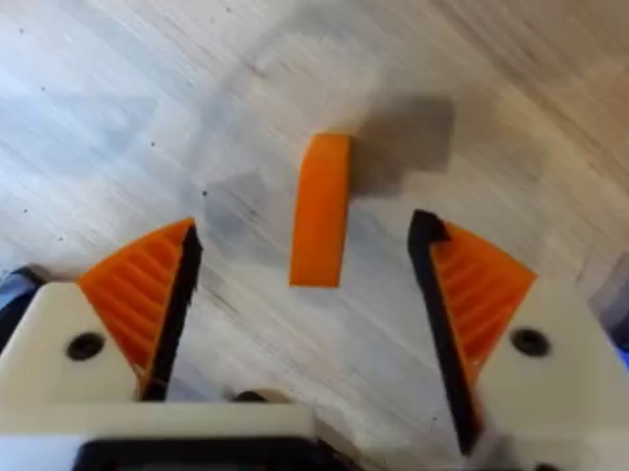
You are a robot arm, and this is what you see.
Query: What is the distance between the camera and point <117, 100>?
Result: 25.9 centimetres
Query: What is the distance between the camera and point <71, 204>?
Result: 28.4 centimetres
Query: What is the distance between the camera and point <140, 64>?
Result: 25.1 centimetres
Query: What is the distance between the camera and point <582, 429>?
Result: 12.2 centimetres
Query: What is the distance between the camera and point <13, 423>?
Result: 12.2 centimetres
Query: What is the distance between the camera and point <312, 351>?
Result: 30.4 centimetres
